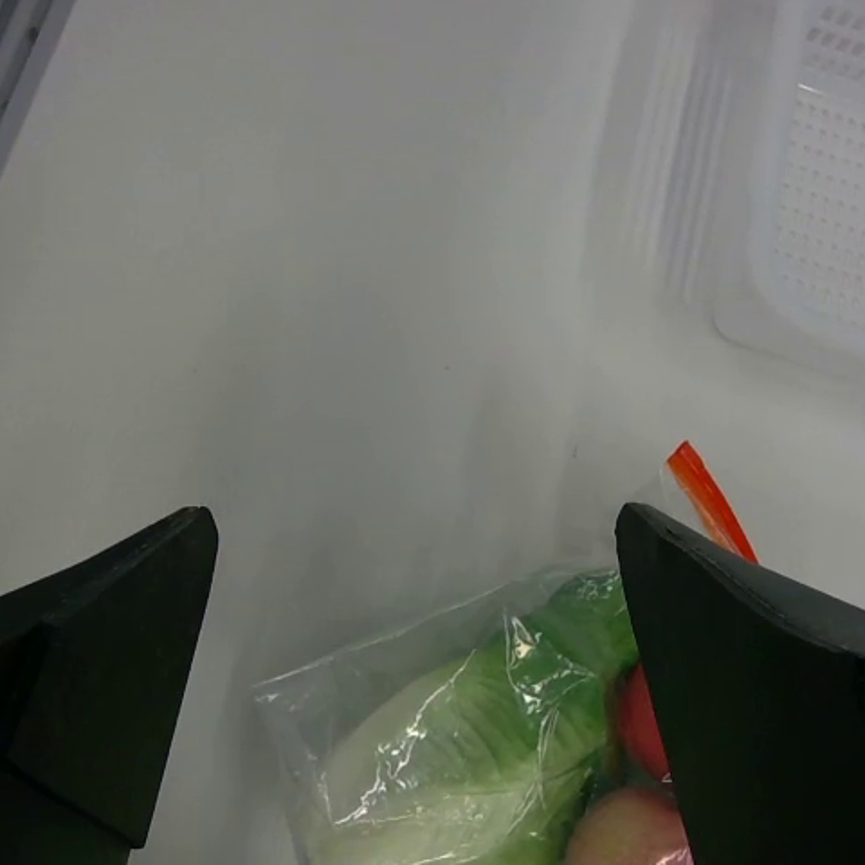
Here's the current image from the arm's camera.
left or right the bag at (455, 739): Right.
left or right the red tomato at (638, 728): Right.
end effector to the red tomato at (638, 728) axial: 1.0 cm.
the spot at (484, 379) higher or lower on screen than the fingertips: Higher.
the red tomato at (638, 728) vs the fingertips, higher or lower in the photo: Lower.
